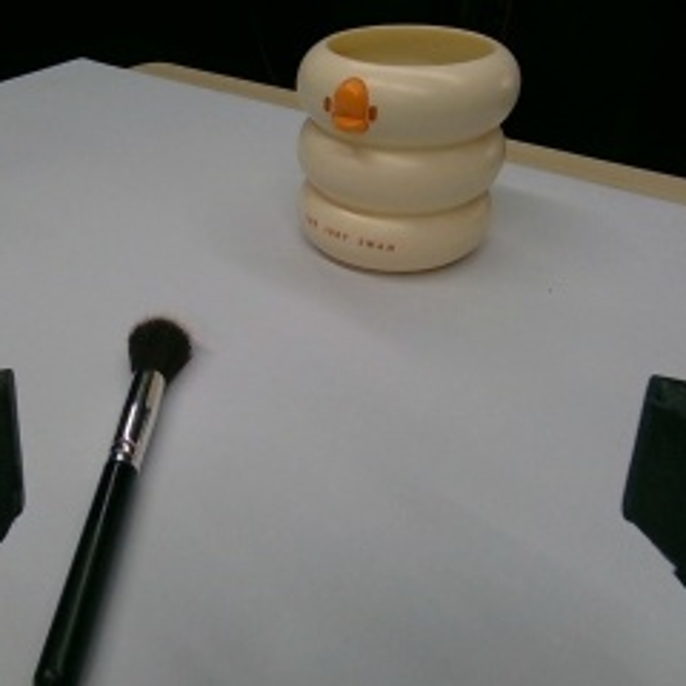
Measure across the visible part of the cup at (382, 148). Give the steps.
Physical span ≈ 9.7 cm
Edge pixels: (298, 148), (504, 148)
Span in the image = 504 - 298 = 206 px
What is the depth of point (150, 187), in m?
0.409
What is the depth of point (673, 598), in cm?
17.5
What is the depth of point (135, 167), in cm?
43.5
